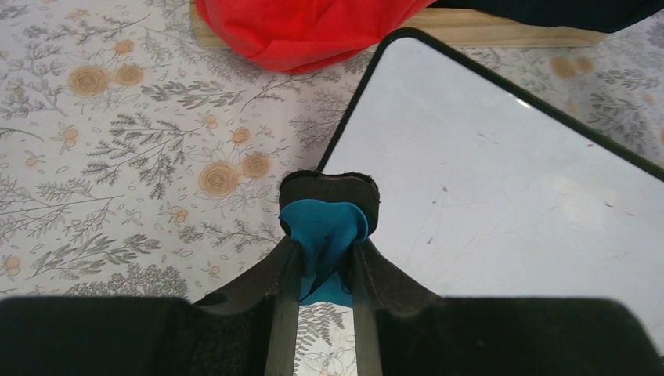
1. Is the distance from the camera to the whiteboard seen at (501, 180) smaller than the distance from the camera to pixel (46, 158)? Answer yes or no.
Yes
2. Which one's nearer, pixel (593, 148) or pixel (644, 74)? Tell me briefly.
Pixel (593, 148), I think.
3. Pixel (272, 168) is how far from the camera? [inches] Tell me briefly.
I'd say 14 inches.
